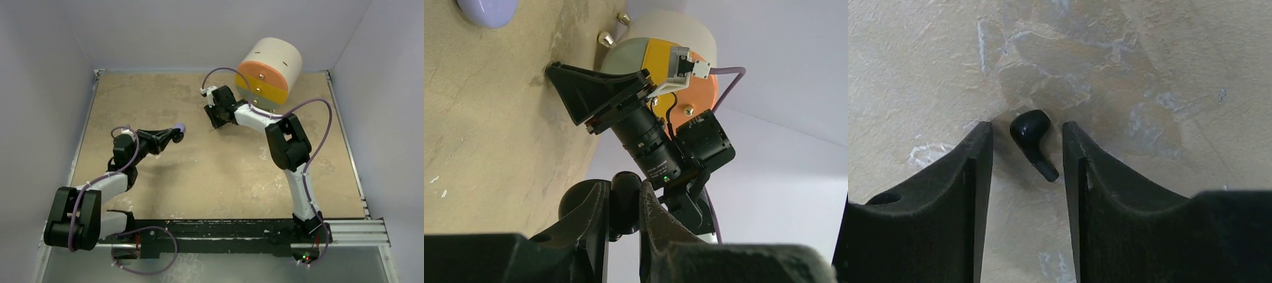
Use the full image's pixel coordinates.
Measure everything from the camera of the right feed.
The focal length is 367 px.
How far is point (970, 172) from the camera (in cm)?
9.5
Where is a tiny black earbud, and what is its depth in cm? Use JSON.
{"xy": [1032, 140], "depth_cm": 14.9}
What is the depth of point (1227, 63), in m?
0.148
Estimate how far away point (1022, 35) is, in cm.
14.5
